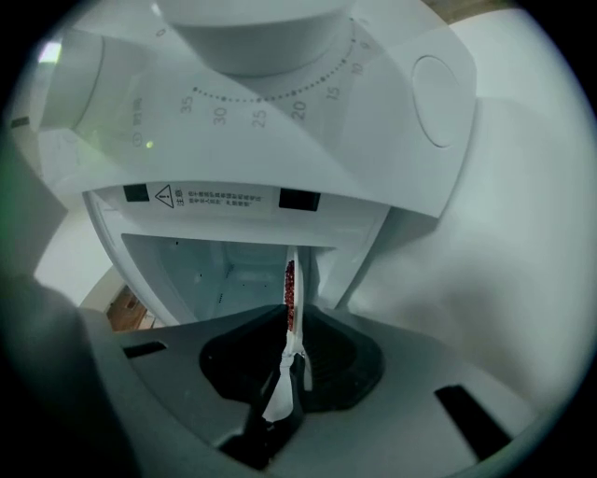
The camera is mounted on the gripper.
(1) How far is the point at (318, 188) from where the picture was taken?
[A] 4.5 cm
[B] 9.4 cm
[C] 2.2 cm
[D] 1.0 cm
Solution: A
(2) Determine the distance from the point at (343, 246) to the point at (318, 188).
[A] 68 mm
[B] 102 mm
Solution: A
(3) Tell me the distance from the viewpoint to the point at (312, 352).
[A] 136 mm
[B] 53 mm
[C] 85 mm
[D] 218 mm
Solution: C
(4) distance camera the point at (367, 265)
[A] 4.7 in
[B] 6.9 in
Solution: A
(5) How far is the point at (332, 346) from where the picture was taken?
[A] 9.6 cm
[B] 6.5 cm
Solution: B
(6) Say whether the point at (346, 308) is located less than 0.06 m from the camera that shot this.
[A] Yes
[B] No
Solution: B
